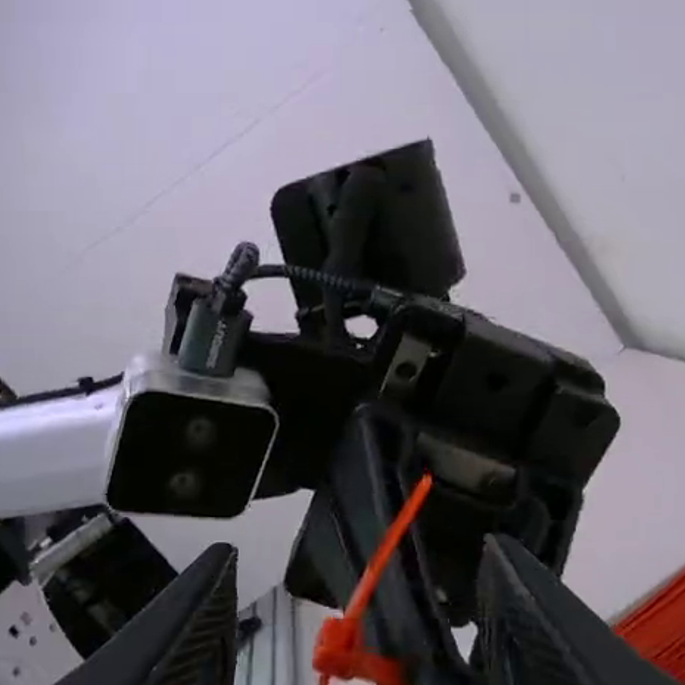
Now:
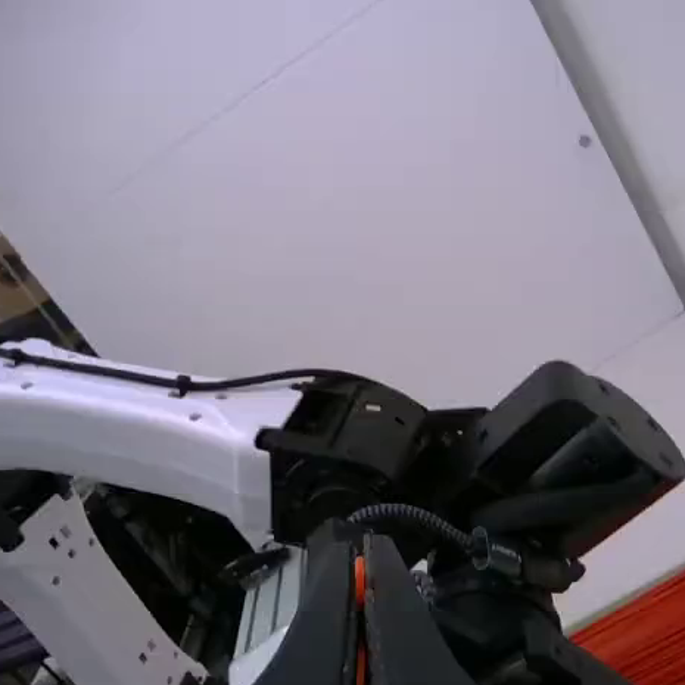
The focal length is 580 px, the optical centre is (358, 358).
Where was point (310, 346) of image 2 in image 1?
hidden
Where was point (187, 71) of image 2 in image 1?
[132, 153]
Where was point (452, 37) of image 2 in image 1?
[384, 110]
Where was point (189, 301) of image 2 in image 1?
hidden
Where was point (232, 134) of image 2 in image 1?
[178, 210]
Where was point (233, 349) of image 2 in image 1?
hidden
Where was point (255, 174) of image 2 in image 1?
[204, 246]
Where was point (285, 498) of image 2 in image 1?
moved
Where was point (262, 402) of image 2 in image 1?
moved
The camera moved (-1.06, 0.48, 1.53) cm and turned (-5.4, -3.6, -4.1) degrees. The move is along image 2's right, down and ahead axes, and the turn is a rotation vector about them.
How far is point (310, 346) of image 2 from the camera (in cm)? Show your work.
In image 1: hidden, so can't triangulate
Depth by eye: about 84.8 cm
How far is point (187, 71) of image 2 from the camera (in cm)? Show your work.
In image 1: (132, 153)
Lens distortion: small
Corrected for the turn = (132, 153) rotated by (5.4, 3.6, 4.1) degrees = (182, 80)
Disparity in y = 80 - 71 = 9 px, too small to triangulate
Depth by eye: about 74.2 cm
